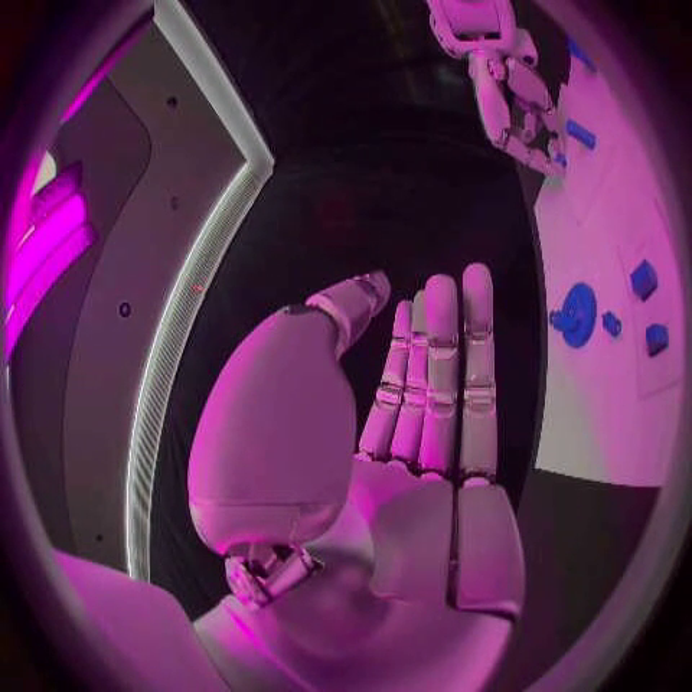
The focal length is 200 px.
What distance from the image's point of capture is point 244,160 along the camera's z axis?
0.992m

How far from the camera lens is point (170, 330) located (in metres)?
0.995

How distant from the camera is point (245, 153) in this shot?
970 mm

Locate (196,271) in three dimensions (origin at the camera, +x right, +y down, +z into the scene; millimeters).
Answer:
(-983, -394, 1018)

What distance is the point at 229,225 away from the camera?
3.483 feet

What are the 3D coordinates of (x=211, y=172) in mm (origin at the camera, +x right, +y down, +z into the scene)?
(-896, -914, 901)

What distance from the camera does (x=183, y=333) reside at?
1049mm

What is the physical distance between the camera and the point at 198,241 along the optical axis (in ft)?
3.228

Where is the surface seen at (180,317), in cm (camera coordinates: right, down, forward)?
(-110.8, -15.9, 102.0)

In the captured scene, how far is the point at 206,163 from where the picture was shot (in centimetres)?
85.9

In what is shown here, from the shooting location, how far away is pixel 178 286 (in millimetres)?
972

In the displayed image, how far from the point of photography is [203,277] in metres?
1.053
